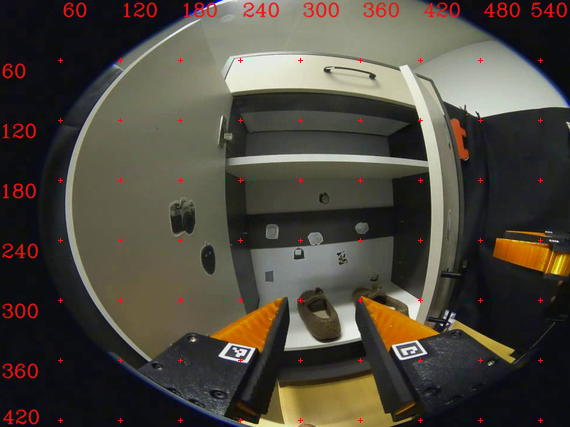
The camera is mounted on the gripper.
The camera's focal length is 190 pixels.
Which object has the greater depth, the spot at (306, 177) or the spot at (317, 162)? the spot at (306, 177)
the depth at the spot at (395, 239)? 55.3 centimeters
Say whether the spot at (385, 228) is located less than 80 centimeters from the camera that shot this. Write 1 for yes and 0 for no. 1
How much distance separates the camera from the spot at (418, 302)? 39.5 centimeters
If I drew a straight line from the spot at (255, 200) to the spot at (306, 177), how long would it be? 17.0 centimeters
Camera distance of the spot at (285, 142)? 55.1 centimeters
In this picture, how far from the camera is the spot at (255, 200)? 56.6 centimeters
